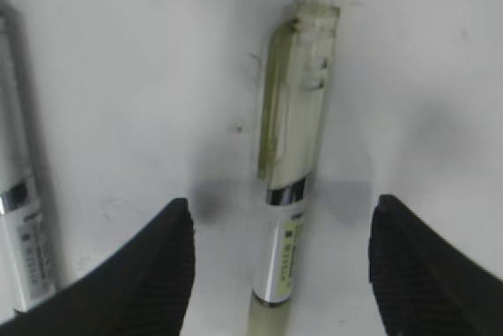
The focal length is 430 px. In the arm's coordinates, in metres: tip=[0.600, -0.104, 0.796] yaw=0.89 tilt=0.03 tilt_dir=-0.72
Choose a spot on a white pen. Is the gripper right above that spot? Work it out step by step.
White pen: pixel (24, 245)
Going straight down, the gripper lands at: (279, 209)
Error right in the picture: about -0.070 m
Error up in the picture: about -0.008 m
Picture right, in the arm's axes = (cos(yaw), sin(yaw)) = (cos(0.89), sin(0.89)) = (0.629, 0.777)
Picture up, in the arm's axes = (-sin(yaw), cos(yaw)) = (-0.777, 0.629)
Move = error right * picture right + error up * picture up = -0.070 * (0.629, 0.777) + (-0.008) * (-0.777, 0.629) = (-0.038, -0.059) m
Goal = tip + move = (0.600, -0.104) + (-0.038, -0.059) = (0.562, -0.163) m
Distance to move = sqrt((-0.038)^2 + (-0.059)^2) = 0.070 m
Lined up (within 0.02 m)? 0.070 >= 0.02, so no
